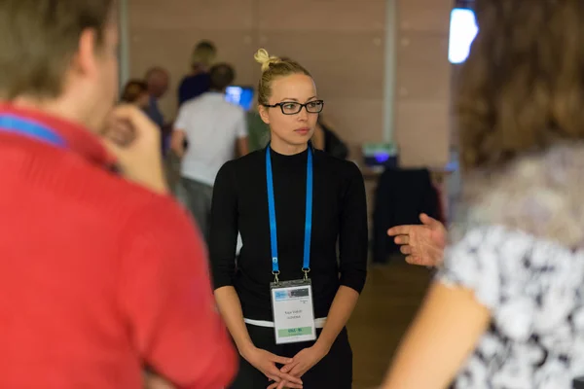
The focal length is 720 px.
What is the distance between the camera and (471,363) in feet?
3.51

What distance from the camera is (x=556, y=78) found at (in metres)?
1.01

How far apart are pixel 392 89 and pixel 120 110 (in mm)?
6912

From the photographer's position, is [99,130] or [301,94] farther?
[301,94]

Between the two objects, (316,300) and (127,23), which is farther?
(127,23)

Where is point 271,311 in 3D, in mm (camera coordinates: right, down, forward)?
(-62, 348, 2139)

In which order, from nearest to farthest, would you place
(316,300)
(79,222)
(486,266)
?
(79,222) → (486,266) → (316,300)

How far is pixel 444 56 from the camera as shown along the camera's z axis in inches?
303

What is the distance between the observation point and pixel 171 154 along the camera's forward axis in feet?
20.0

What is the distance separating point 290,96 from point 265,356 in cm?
78

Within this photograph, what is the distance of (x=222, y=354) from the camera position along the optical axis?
38.1 inches

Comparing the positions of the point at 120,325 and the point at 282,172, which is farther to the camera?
the point at 282,172

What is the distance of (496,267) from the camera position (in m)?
1.05

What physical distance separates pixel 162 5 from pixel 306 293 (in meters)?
6.16

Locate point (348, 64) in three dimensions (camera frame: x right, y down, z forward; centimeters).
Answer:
(61, -139, 770)

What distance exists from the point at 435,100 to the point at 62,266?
285 inches

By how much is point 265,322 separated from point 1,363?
1.30 m

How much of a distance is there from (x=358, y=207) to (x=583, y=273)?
1200 mm

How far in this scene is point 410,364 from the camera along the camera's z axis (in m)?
1.08

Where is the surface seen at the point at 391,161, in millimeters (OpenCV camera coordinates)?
(1023, -334, 7387)

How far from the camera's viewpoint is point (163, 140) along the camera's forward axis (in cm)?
659

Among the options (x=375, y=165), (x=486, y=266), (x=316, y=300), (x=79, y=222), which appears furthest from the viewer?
(x=375, y=165)

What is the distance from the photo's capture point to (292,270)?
7.04 ft
